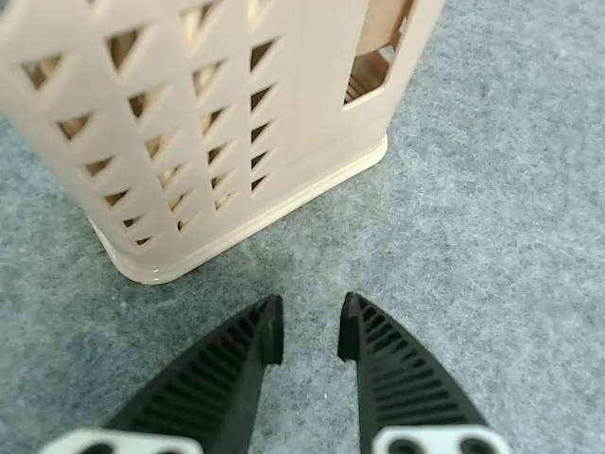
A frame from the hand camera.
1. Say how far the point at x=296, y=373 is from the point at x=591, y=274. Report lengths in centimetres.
14.3 centimetres
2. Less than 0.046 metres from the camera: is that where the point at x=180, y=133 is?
No
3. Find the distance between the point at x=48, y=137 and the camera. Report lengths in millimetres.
85 millimetres
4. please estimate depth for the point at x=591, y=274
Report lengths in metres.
0.198 metres
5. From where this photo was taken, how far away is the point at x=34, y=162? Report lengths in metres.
0.189 metres
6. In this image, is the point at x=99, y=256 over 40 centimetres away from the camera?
No
